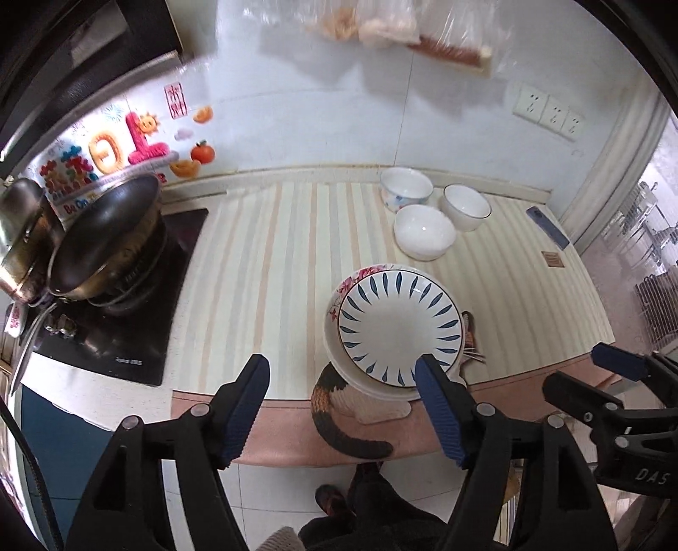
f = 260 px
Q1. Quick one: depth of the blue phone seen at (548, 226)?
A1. I'd say 54.1 cm.

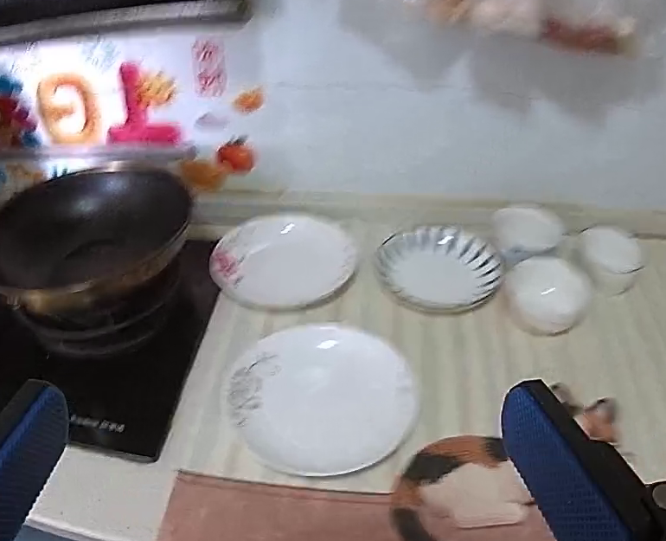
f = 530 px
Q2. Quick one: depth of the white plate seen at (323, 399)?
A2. I'd say 58.0 cm.

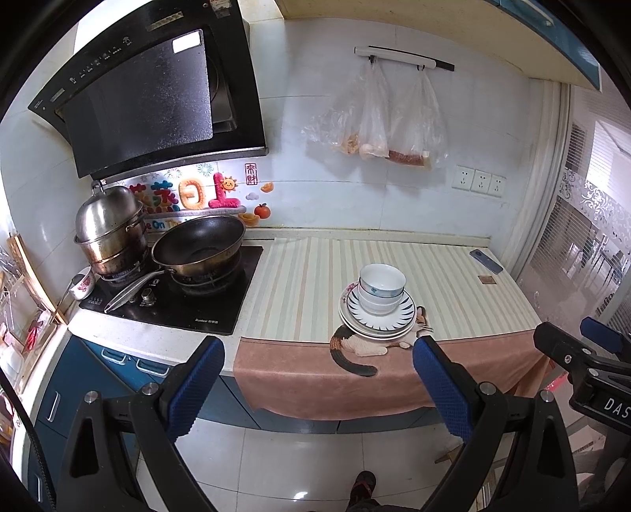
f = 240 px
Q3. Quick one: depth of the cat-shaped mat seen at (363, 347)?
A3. I'd say 52.9 cm.

